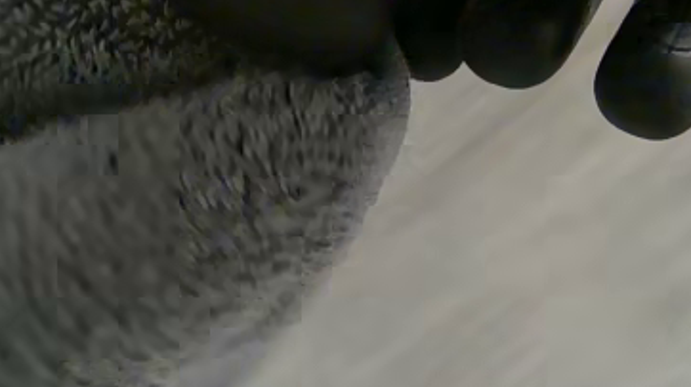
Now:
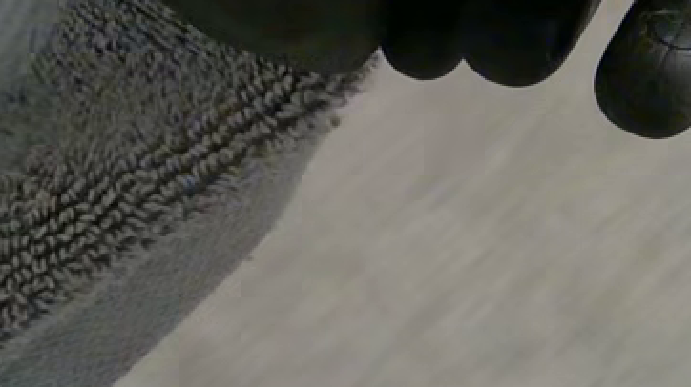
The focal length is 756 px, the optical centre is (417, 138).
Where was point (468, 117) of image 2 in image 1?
out of view
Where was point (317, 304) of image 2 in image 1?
out of view
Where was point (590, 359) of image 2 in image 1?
out of view
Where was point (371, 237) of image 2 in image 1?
out of view
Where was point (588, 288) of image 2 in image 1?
out of view
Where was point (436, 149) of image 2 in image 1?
out of view
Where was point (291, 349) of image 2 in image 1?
out of view
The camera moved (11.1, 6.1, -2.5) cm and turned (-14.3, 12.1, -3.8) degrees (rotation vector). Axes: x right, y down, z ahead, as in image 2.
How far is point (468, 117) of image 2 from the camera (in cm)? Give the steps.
In image 1: out of view, so can't triangulate
Depth by eye ≈ 54.3 cm
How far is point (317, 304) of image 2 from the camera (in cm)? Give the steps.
In image 1: out of view, so can't triangulate
Depth by eye ≈ 53.6 cm
